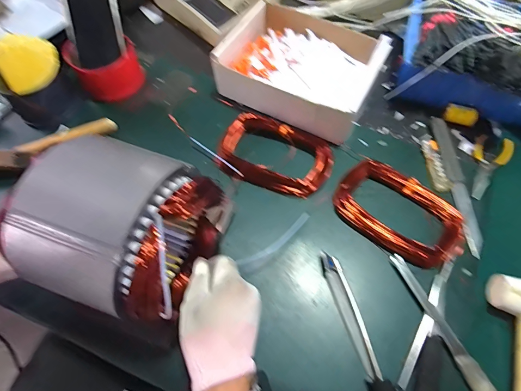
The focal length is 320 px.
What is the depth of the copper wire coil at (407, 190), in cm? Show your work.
Edges: (344, 176), (458, 255)
Real span across the line of sight ≈ 19.9 cm
Apparent span = √((458 − 344)² + (255 − 176)²) = 139 px
Depth = focal length × real span / apparent span = 320 × 19.9 / 139 = 45.8 cm
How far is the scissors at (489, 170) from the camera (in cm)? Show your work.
Edges: (511, 140), (470, 195)
Real span across the line of sight ≈ 10.7 cm
Apparent span = √((511 − 470)² + (195 − 140)²) = 69 px
Depth = focal length × real span / apparent span = 320 × 10.7 / 69 = 49.6 cm
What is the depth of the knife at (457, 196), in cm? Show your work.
Edges: (436, 117), (480, 257)
Real span across the line of sight ≈ 22.7 cm
Apparent span = √((480 − 436)² + (257 − 117)²) = 147 px
Depth = focal length × real span / apparent span = 320 × 22.7 / 147 = 49.4 cm
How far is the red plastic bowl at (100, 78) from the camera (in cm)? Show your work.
Edges: (62, 58), (138, 59)
Real span across the line of sight ≈ 13.0 cm
Apparent span = √((138 − 62)² + (59 − 58)²) = 76 px
Depth = focal length × real span / apparent span = 320 × 13.0 / 76 = 54.7 cm
